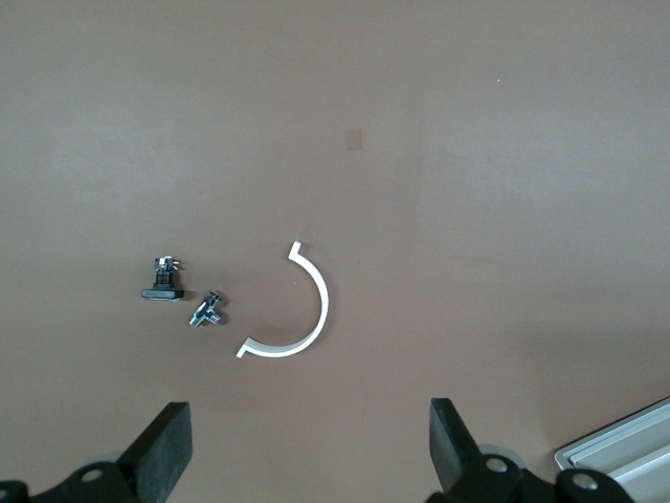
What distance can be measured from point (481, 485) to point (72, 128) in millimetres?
689

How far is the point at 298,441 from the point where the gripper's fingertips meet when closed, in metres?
0.53

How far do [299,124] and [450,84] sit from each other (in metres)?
0.22

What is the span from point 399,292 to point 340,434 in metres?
0.24

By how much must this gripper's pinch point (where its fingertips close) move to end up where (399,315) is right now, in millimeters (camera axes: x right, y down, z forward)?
(101, 27, 438)

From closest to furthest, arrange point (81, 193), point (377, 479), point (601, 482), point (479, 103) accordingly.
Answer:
point (601, 482), point (479, 103), point (81, 193), point (377, 479)

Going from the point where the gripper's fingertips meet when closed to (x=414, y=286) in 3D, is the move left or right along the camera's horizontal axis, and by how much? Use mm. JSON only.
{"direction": "right", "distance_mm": 121}

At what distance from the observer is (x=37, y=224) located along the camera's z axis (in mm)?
607

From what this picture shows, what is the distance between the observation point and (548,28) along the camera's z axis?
542 millimetres

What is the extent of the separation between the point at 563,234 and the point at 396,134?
278 millimetres

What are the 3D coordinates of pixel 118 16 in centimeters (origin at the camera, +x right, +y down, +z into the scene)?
(-30.7, -33.6, 56.3)

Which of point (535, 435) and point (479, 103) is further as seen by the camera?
point (535, 435)

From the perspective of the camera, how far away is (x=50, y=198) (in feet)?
1.97

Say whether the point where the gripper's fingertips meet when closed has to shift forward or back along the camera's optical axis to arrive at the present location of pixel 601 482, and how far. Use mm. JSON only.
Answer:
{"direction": "back", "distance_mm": 71}

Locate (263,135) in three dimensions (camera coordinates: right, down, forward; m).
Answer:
(-0.107, -0.171, 0.576)

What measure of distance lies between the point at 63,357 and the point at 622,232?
0.86m

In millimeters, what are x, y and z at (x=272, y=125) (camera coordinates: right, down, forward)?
(-93, -185, 574)

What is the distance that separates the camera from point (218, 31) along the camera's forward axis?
1.838ft

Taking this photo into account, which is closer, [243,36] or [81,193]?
[243,36]

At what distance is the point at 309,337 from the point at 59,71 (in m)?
0.53

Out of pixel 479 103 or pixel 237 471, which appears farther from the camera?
pixel 237 471

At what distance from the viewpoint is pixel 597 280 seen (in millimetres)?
583

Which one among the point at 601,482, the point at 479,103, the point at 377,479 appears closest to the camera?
the point at 601,482

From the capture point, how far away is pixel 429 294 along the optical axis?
1.956 ft

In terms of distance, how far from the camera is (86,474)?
10.3 cm

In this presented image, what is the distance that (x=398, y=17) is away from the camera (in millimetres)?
548

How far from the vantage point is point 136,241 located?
0.60 m
